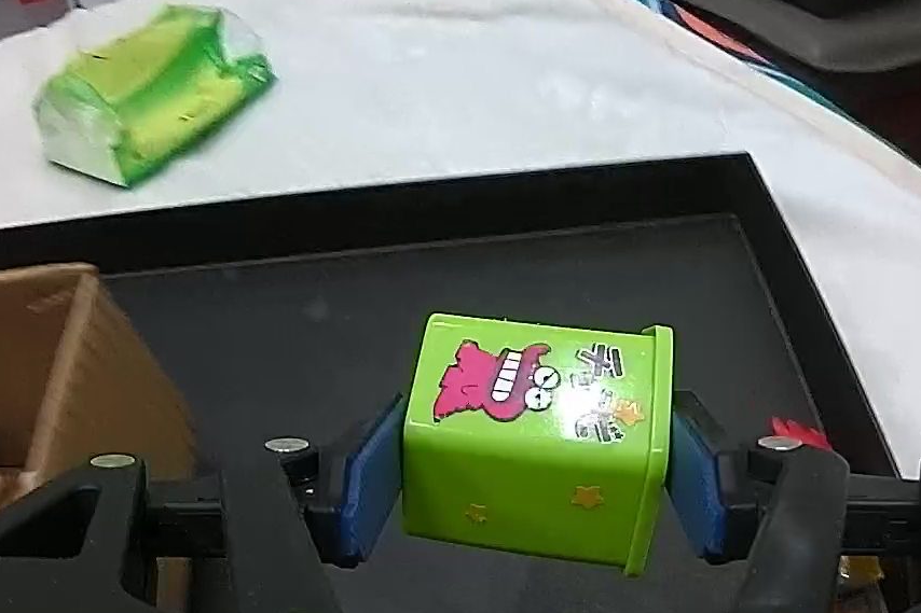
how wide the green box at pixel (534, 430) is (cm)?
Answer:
3.9
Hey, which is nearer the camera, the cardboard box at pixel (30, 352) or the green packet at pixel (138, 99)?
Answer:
cardboard box
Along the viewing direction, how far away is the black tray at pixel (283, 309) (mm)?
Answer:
304
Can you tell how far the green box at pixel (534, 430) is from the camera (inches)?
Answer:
4.5
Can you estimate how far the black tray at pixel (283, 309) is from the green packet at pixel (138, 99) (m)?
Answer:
0.189
